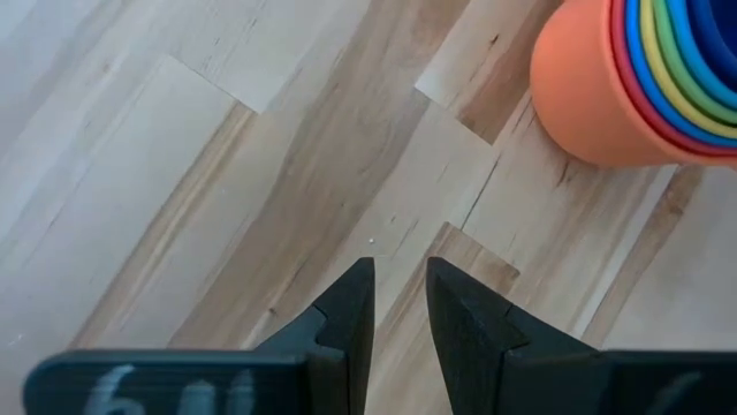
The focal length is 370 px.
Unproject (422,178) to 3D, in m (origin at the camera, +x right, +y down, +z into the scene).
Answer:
(0.022, -0.014, 0.161)

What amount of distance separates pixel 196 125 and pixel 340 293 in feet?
0.339

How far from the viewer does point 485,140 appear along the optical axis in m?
0.166

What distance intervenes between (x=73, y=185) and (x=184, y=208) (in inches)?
1.58

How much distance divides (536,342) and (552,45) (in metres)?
0.125

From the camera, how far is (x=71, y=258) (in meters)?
0.137

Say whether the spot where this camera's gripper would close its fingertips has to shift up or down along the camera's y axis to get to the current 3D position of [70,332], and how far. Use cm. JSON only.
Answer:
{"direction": "down", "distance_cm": 2.6}

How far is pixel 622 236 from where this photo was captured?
0.588ft

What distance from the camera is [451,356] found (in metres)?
0.083

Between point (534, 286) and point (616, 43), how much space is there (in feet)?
0.341

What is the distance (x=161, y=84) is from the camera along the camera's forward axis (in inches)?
5.62

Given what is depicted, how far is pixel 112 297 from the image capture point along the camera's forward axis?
14.0 centimetres

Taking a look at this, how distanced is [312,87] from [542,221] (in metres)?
0.119

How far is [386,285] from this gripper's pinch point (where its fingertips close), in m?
0.051

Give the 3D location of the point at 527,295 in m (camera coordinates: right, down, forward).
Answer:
(0.072, 0.039, 0.171)

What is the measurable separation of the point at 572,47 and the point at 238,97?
12.5cm

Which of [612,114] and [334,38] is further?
[334,38]

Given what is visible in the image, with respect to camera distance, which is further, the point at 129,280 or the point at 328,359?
the point at 129,280

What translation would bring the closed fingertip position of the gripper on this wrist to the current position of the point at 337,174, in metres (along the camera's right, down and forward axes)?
(-0.024, -0.034, 0.045)

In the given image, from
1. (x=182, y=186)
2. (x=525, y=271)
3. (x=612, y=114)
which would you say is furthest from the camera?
(x=525, y=271)

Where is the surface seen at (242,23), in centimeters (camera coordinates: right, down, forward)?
(-5.1, -7.5, 14.8)

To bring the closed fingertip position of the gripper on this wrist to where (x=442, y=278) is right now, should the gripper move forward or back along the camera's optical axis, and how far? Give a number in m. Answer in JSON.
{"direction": "back", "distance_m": 0.020}

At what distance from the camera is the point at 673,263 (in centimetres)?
18.4

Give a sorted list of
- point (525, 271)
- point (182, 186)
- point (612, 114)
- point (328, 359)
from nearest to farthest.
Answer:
point (328, 359) < point (612, 114) < point (182, 186) < point (525, 271)

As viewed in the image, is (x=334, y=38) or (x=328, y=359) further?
(x=334, y=38)

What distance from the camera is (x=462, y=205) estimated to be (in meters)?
0.165

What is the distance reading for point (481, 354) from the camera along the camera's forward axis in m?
0.067
